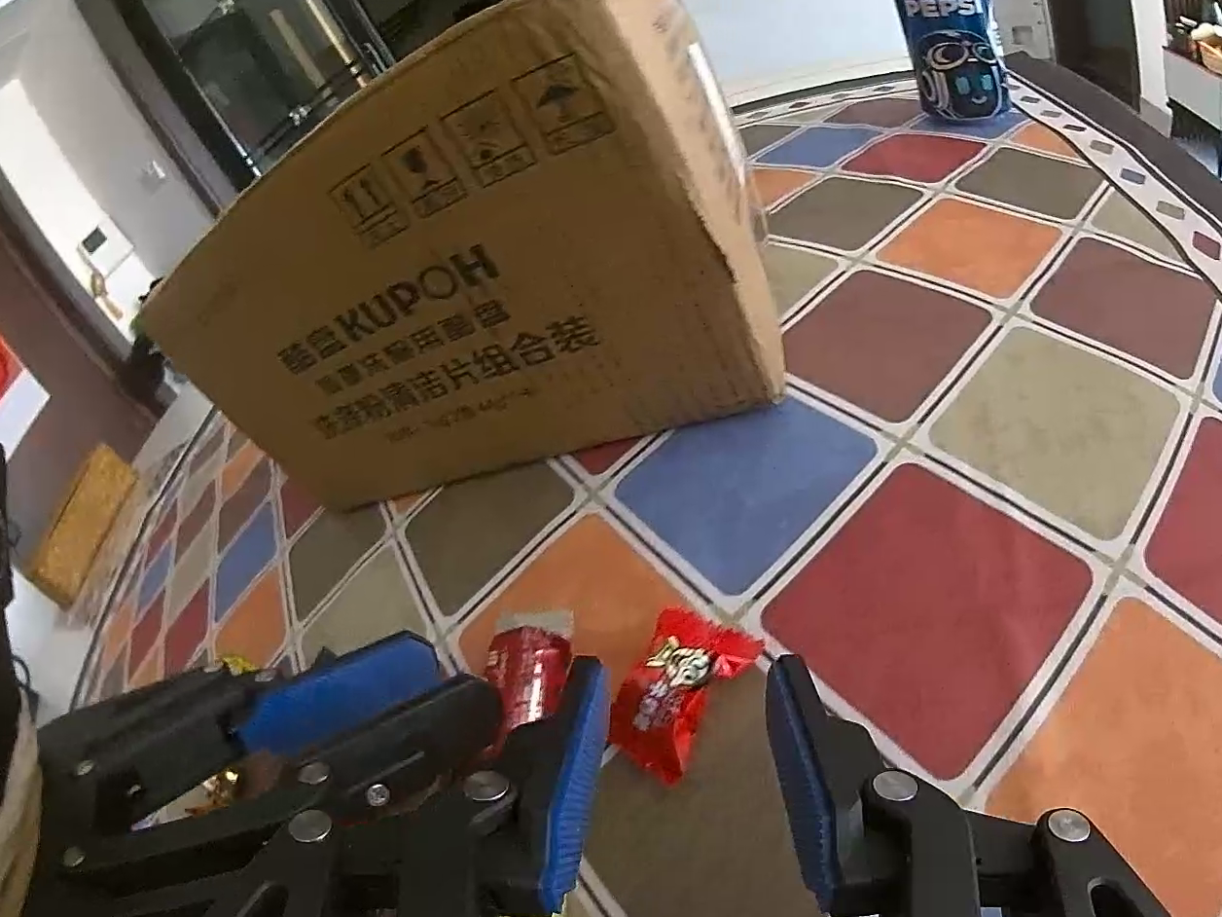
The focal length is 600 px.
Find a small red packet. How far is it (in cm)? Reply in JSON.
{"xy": [662, 699], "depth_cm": 13.8}
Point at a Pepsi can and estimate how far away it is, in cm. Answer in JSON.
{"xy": [969, 70], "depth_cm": 26.0}
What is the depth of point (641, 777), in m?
0.143
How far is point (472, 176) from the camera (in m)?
0.131
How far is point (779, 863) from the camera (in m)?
0.118
